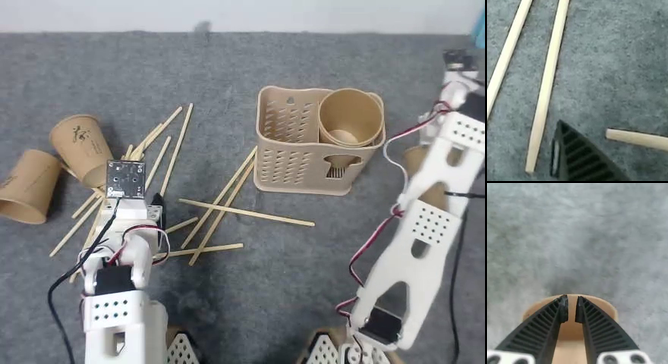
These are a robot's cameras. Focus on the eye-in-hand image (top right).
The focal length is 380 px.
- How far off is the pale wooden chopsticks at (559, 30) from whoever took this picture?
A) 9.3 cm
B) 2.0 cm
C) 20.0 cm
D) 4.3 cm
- C
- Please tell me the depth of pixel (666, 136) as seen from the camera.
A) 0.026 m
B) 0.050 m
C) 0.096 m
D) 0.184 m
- D
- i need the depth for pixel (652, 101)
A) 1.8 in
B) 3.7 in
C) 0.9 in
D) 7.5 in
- D
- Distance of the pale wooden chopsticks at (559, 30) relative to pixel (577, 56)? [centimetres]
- 1.7 cm
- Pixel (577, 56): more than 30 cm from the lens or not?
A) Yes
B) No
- B
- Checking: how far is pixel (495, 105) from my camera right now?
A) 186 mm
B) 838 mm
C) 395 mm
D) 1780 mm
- A
